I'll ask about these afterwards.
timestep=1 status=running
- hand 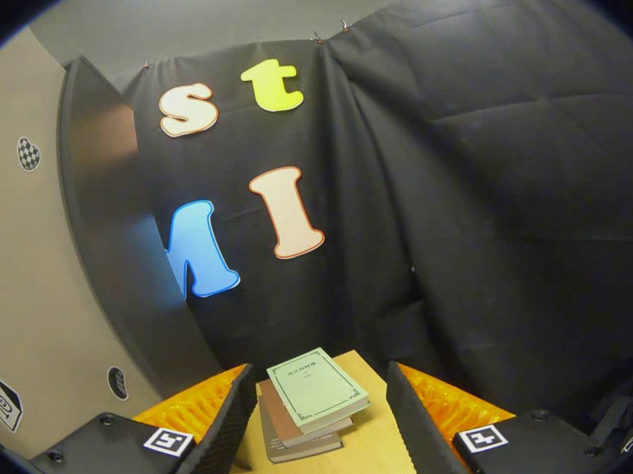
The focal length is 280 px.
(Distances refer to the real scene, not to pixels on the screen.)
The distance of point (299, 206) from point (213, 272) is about 338 mm.
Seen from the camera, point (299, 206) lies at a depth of 837 mm.
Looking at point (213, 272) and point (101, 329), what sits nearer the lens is point (101, 329).
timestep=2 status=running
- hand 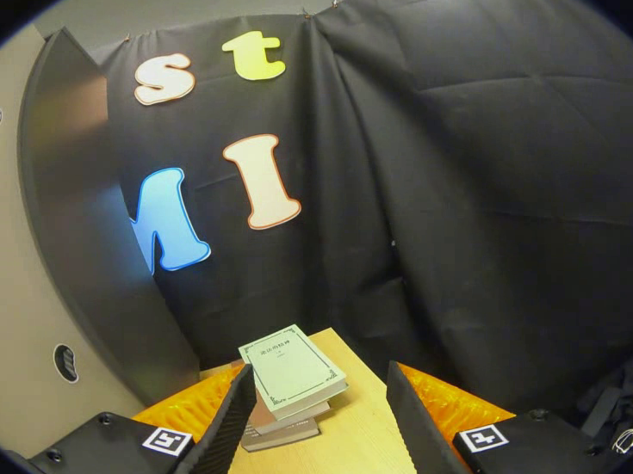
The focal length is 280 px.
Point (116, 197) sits 430 mm from the camera.
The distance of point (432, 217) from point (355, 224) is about 241 mm.
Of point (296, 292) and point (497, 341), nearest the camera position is point (497, 341).
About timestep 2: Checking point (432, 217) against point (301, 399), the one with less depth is point (301, 399).
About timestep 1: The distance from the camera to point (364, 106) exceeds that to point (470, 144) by 227 mm.
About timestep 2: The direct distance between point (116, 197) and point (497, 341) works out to 950 mm.
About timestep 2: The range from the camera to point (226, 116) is 717 mm.
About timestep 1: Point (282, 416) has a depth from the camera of 471 mm.
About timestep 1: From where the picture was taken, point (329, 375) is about 537 mm away.
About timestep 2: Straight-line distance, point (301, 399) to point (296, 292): 445 mm.
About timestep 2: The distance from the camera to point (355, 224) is 805 mm.
